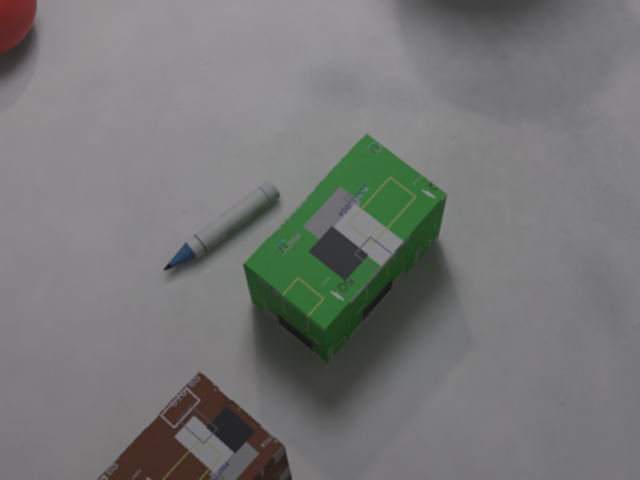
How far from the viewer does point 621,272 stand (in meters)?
0.822

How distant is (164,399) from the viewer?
31.28 inches

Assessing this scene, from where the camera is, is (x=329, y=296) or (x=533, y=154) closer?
(x=329, y=296)

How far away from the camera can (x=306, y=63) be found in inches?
34.98

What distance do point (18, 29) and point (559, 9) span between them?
1.340 feet

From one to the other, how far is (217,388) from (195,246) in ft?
0.654

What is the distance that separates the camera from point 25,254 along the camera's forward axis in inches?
32.89

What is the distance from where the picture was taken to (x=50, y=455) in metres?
0.782

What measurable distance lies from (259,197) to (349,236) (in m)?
0.105

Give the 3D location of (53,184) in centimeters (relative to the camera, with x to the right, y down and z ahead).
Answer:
(-19.5, -4.1, 85.5)

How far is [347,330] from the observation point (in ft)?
2.574

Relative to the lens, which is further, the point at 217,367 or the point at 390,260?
the point at 217,367

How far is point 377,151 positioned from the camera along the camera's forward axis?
2.541 feet

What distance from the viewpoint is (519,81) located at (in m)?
0.879

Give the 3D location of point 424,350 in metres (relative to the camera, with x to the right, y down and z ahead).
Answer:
(0.072, 0.076, 0.804)

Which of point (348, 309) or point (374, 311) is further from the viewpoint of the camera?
point (374, 311)

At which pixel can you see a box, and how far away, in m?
[345, 247], 0.750 m

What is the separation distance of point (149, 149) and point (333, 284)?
0.674ft
